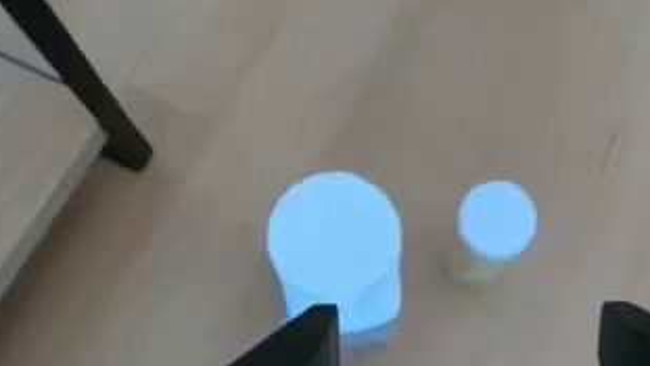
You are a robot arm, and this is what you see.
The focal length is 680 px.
- please estimate depth for the point at (19, 88)
1: 0.809 m 2: 0.465 m 3: 0.153 m 4: 0.267 m
- 4
- From the camera's viewpoint, is the point at (159, 40) closer in than the point at (586, 260)?
1: No 2: Yes
- 1
- I want to know how far the point at (9, 44) is from the camera.
1: 0.653 m 2: 0.326 m 3: 0.461 m 4: 0.924 m
- 2
- Give the depth of the point at (187, 199) relative to the camera.
1: 0.295 m 2: 0.186 m
- 1
- please estimate depth for the point at (345, 348)
1: 0.065 m 2: 0.032 m 3: 0.131 m 4: 0.267 m
- 4
